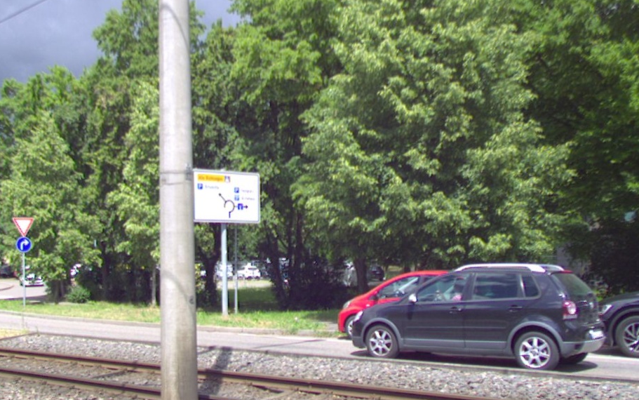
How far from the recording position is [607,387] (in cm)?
818

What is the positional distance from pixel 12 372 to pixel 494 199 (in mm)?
10738

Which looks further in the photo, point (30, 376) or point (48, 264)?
point (48, 264)

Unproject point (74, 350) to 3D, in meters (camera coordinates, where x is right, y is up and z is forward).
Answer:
(-4.82, -2.85, 13.14)

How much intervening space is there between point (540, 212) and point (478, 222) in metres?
1.56

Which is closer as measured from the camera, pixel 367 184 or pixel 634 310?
pixel 634 310

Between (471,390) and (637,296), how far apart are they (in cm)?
297

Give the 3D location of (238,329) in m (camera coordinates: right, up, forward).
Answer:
(-1.96, -3.07, 16.76)

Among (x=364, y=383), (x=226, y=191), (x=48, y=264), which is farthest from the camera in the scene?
(x=48, y=264)

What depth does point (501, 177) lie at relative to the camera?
1855 centimetres

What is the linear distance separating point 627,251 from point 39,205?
23912 millimetres

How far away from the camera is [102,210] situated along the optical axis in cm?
3670

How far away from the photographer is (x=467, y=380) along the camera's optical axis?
886cm

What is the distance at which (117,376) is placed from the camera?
10.2 m

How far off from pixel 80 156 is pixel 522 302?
30.8 metres

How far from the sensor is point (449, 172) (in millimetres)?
17002

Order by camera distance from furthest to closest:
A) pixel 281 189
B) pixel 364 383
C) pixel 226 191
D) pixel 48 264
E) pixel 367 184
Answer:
pixel 281 189, pixel 48 264, pixel 226 191, pixel 367 184, pixel 364 383

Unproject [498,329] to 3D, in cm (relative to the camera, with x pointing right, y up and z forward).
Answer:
(256, -183, 1034)

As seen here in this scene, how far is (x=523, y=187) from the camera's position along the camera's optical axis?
16067 mm

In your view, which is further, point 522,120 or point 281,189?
point 281,189

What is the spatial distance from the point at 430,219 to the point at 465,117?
2335 mm

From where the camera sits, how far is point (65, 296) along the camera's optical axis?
41.0 m

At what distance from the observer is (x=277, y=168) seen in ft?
93.3
